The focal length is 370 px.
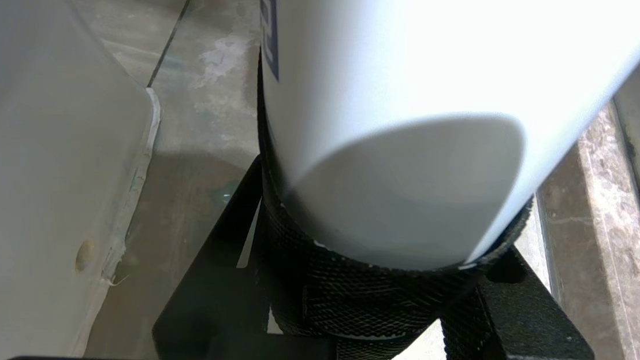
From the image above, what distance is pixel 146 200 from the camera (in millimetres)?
243

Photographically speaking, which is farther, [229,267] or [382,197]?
[229,267]

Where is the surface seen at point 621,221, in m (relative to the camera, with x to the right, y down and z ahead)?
(0.225, 0.031, 0.276)

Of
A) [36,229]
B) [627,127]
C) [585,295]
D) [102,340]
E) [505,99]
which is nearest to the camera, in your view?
[505,99]

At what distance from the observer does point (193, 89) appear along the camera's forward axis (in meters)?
0.290

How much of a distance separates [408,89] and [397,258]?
0.034 m

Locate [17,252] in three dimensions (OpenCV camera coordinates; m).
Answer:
(-0.135, 0.032, 0.161)

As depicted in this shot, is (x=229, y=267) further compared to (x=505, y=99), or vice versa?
(x=229, y=267)

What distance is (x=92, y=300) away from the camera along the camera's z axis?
0.204m

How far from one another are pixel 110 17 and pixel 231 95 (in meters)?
0.121

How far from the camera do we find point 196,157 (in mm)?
265

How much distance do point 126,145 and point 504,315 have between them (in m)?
0.238

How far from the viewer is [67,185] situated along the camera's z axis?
0.189 metres

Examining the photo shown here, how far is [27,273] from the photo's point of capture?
166mm

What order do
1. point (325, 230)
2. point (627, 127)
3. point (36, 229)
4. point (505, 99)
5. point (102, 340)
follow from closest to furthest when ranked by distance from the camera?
point (505, 99) → point (325, 230) → point (36, 229) → point (102, 340) → point (627, 127)

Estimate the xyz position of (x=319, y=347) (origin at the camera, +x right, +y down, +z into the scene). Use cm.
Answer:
(0.0, 2.9, 6.4)

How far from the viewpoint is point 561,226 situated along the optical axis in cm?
30.2

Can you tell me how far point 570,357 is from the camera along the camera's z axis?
6.8 centimetres

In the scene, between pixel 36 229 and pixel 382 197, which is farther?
pixel 36 229

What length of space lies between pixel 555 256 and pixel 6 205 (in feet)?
1.177

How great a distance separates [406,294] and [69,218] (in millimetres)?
189

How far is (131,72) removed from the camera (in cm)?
28.1
